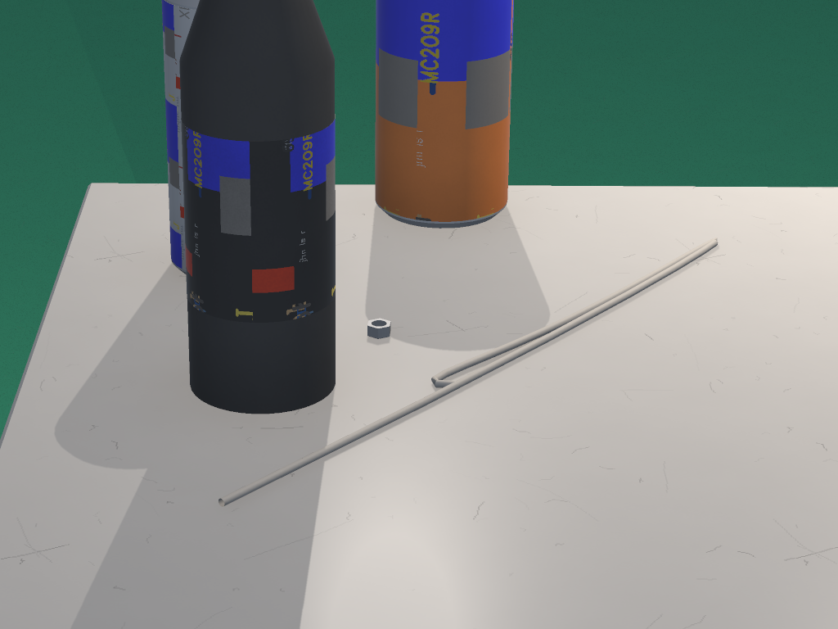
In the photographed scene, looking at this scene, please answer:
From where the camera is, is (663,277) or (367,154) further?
(367,154)

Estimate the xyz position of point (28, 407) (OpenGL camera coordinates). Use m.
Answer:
(-0.157, -0.037, -0.862)

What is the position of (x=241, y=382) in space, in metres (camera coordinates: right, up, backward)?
(-0.070, -0.027, -0.854)

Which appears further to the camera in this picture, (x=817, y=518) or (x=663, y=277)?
(x=663, y=277)

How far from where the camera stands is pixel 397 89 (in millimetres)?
1023

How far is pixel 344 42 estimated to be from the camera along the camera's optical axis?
4096 mm

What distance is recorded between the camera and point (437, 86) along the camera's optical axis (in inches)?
39.92

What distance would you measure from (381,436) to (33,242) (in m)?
2.37

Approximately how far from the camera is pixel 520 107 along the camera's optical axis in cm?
374.7

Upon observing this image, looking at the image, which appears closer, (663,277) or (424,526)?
(424,526)

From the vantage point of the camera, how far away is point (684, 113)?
3.73m

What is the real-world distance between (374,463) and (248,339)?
7.3cm

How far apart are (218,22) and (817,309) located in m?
0.32

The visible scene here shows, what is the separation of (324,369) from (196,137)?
0.11 meters

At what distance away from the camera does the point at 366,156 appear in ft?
11.49

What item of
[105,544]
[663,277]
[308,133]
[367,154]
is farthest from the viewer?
[367,154]

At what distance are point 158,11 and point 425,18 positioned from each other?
334.1 centimetres

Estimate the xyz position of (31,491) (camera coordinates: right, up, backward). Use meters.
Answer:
(-0.144, -0.066, -0.798)

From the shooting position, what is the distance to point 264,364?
850 millimetres

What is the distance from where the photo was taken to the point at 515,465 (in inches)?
32.36

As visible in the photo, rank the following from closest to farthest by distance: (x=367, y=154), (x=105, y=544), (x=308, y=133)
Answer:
(x=105, y=544) → (x=308, y=133) → (x=367, y=154)

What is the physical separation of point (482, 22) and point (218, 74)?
0.757 feet

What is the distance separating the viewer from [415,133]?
102.6cm
